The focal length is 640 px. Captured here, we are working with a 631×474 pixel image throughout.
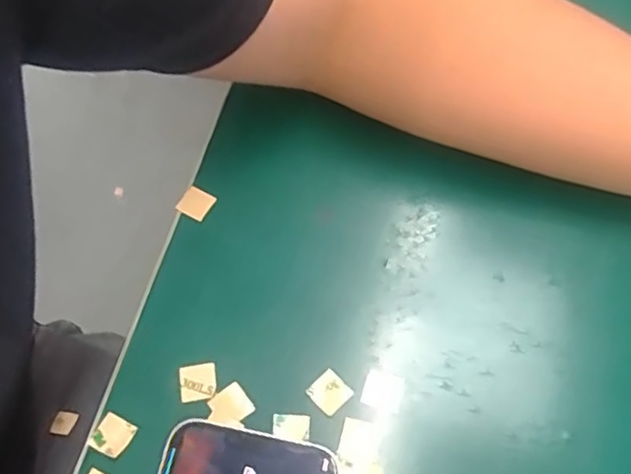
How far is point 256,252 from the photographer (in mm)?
310

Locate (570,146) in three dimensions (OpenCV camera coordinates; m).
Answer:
(0.121, -0.043, 0.303)

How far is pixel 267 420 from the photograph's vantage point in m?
0.27

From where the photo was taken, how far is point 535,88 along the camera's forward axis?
0.29 metres

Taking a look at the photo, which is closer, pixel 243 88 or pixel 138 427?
pixel 138 427

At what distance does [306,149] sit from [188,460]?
160mm

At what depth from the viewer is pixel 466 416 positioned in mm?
275

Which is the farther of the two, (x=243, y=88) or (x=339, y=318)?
(x=243, y=88)

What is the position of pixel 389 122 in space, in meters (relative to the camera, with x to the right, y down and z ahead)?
(0.038, -0.059, 0.328)

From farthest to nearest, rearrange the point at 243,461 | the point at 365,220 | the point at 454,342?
the point at 365,220
the point at 454,342
the point at 243,461

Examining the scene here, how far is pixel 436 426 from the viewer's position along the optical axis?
0.27 metres

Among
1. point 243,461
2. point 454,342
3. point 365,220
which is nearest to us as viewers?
point 243,461

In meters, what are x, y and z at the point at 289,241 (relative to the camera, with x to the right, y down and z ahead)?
(-0.013, 0.002, 0.313)

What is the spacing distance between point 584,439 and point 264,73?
22.4 centimetres

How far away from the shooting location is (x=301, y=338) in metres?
0.29

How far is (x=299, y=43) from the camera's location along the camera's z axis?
0.30 meters

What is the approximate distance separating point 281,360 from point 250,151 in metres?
0.11

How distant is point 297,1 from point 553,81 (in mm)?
123

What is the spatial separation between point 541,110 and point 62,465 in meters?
0.35

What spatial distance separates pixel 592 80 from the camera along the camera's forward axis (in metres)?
0.29

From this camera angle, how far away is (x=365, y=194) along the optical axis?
32.0 cm

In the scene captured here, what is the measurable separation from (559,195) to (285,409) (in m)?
0.17

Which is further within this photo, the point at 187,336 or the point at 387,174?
the point at 387,174
